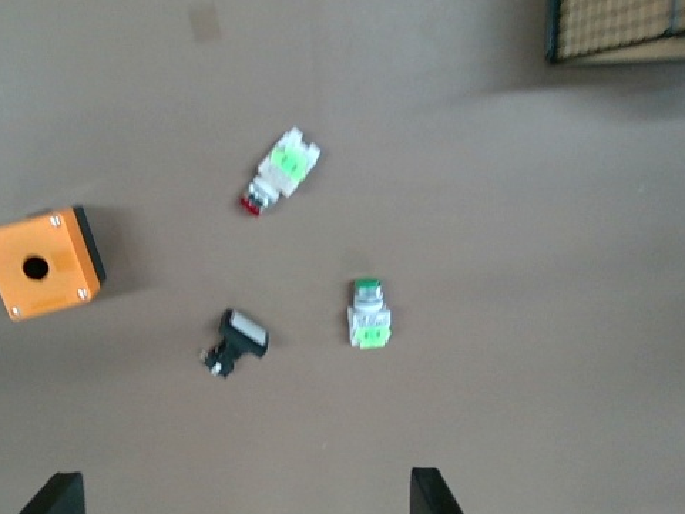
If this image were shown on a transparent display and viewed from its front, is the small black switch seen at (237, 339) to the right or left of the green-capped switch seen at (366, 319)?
left
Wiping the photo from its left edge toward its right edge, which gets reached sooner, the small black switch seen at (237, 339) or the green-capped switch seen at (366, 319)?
the small black switch
